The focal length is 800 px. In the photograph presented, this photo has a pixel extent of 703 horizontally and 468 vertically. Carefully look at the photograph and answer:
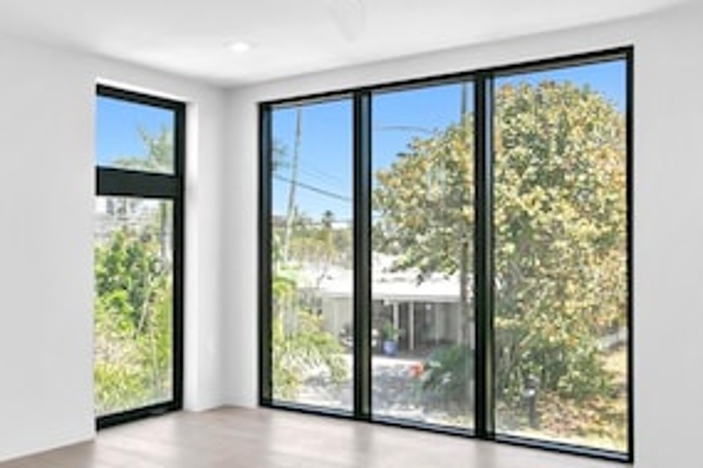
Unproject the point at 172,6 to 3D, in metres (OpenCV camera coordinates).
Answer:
(-0.90, -1.14, 3.91)

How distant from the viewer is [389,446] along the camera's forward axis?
189 inches

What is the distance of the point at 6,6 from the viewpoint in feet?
12.6

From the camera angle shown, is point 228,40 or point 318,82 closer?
point 228,40

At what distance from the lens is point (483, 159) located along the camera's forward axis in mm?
5072

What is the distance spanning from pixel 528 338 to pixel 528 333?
30mm

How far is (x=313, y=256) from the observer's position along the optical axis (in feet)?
19.0

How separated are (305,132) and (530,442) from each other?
261 cm

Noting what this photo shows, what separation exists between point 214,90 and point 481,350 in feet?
8.89

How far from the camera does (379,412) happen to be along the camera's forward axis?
5.50 m

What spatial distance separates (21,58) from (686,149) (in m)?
3.66

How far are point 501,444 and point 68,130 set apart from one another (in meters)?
3.24

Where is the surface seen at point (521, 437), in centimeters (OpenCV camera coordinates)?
(100, 123, 494)

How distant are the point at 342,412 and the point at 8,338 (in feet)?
7.79

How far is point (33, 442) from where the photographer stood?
14.6ft

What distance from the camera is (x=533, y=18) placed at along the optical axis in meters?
4.38

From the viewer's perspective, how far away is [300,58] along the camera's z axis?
514 cm

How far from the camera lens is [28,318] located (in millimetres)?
4441

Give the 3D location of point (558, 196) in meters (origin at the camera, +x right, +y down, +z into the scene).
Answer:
(1.19, -0.22, 4.83)

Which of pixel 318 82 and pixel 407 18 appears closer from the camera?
pixel 407 18

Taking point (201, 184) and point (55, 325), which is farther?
point (201, 184)
